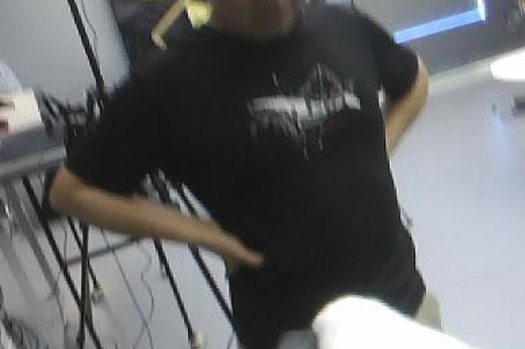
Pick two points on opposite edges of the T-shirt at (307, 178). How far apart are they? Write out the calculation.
Real span ≈ 59.1 cm
Opposite edges: (178, 46), (422, 296)
Span in the image = √((422 − 178)² + (296 − 46)²) = 349 px
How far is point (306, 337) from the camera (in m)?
0.11
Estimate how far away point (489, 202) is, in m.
3.39
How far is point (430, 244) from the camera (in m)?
3.11
